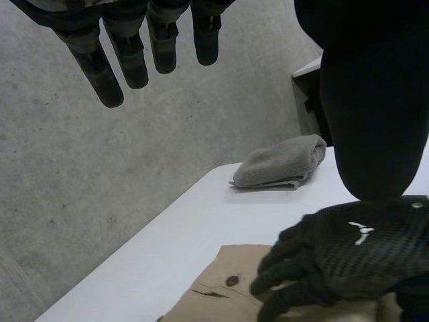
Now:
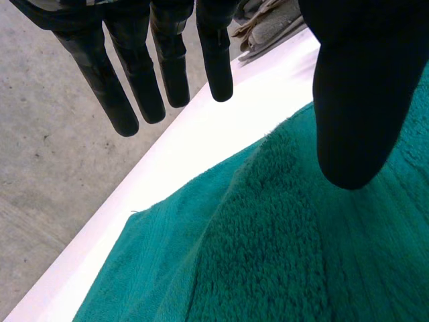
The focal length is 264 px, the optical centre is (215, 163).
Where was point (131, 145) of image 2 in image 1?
[130, 223]
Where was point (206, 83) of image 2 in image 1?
[205, 175]
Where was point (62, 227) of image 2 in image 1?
[50, 290]
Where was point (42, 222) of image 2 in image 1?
[36, 282]
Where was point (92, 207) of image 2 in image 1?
[81, 274]
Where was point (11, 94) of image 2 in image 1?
[50, 167]
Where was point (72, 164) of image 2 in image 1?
[77, 232]
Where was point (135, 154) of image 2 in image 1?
[130, 230]
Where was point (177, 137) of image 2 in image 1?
[172, 236]
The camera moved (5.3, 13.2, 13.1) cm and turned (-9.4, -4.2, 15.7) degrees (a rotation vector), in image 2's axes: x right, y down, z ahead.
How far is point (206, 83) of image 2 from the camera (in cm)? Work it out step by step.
Match in image 1: (205, 175)
Lens distortion: small
Without the rotation = (205, 175) rotated by (9.4, 4.2, -15.7) degrees = (222, 132)
Parallax in y = 132 - 83 = 49 px
Pixels from centre = 132 - 163 = -31 px
Depth = (focal length * move down - pixels from centre * move ahead) / parallax = (264 * 13.2 - (-31) * 13.1) / 49 = (3484.8 - (-406.1)) / 49 = 3890.9 / 49 = 79.4 cm
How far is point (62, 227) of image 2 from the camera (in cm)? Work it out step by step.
Match in image 1: (50, 290)
Lens distortion: small
Without the rotation = (50, 290) rotated by (9.4, 4.2, -15.7) degrees = (116, 270)
Parallax in x = 116 - 62 = 54 px
Pixels from centre = 116 - 215 = -99 px
Depth = (focal length * move right - pixels from centre * move ahead) / parallax = (264 * 5.3 - (-99) * 13.1) / 54 = (1399.2 - (-1296.9)) / 54 = 2696.1 / 54 = 49.9 cm
